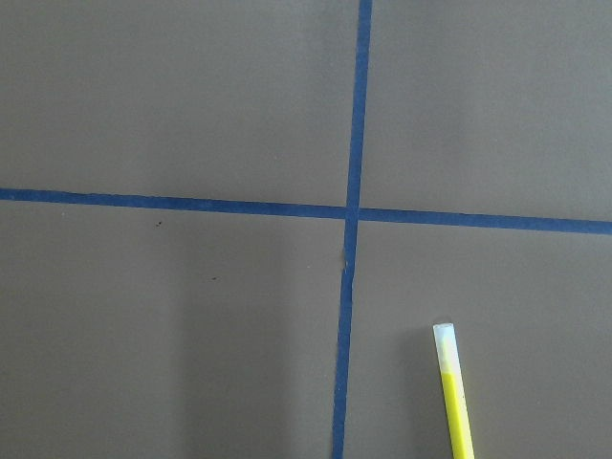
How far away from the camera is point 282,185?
14.17 inches

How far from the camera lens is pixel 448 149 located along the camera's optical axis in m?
0.35

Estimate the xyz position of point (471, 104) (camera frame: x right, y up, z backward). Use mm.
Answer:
(130, 98, -350)

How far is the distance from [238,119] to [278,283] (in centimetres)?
13.8

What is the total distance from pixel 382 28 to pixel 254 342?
0.28 metres

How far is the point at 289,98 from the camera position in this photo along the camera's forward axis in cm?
35.9

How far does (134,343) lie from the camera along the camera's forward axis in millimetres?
369

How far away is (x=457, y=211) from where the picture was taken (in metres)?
0.35

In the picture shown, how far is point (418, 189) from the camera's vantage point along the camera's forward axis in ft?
1.16

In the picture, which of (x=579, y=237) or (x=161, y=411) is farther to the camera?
(x=161, y=411)

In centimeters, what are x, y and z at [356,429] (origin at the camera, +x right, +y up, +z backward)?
(4.0, -16.4, -35.9)

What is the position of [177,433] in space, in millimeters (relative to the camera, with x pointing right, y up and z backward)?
(-108, -171, -368)

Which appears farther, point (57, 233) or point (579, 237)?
point (57, 233)

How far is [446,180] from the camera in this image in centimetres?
35.2

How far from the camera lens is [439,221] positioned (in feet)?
1.16

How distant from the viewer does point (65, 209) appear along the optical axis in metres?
0.37

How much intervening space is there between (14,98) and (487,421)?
473 mm

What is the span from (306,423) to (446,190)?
21.9 cm

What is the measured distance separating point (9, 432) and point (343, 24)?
44.5cm

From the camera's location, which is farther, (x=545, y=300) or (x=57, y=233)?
(x=57, y=233)

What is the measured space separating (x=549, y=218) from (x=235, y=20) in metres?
0.30
